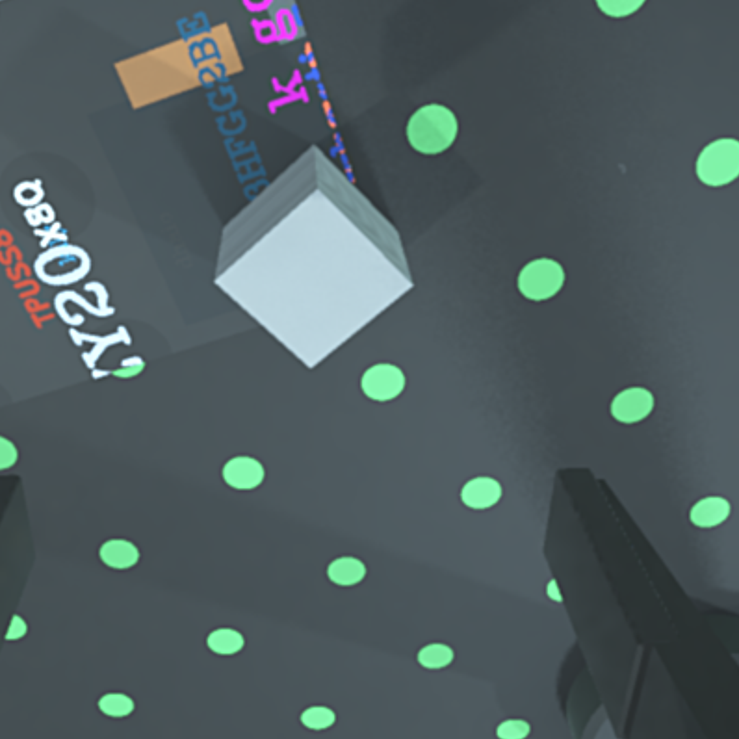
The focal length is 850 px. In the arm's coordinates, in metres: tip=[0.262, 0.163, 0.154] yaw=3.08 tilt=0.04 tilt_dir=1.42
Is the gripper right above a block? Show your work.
Block: pixel (312, 259)
Going straight down, the gripper lands at: (289, 295)
Error right in the image ≈ 0.005 m
Error up in the image ≈ 0.009 m
Image right, in the arm's axes = (cos(yaw), sin(yaw)) = (cos(3.08), sin(3.08)) = (-0.998, 0.062)
Image up, in the arm's axes = (-sin(yaw), cos(yaw)) = (-0.062, -0.998)
Move = error right · image right + error up · image up = 0.005 · (-0.998, 0.062) + 0.009 · (-0.062, -0.998) = (-0.006, -0.009) m
Target = tip + move = (0.262, 0.163) + (-0.006, -0.009) = (0.256, 0.154) m
Length of the move = √((-0.006)² + (-0.009)²) = 0.011 m
Lined up (within 0.02 m)? 0.011 < 0.02, so yes
